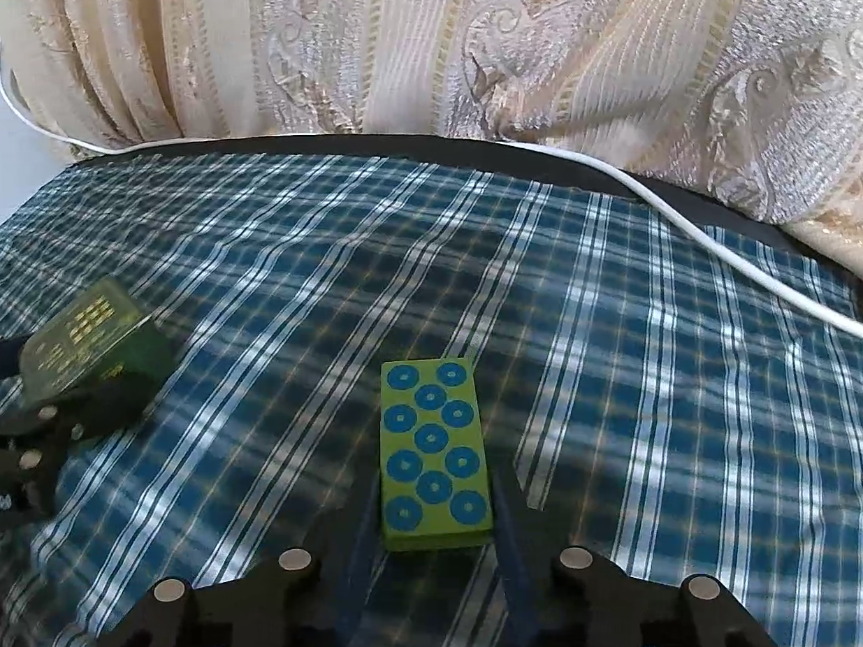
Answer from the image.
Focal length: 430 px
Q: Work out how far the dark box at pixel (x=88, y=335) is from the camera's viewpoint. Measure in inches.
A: Approximately 5 inches.
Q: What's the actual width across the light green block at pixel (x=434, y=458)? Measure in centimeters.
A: Approximately 3 centimeters.
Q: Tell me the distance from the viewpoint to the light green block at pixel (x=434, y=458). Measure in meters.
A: Approximately 0.11 meters.
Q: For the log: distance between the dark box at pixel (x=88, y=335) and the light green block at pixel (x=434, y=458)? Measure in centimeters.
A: Approximately 15 centimeters.
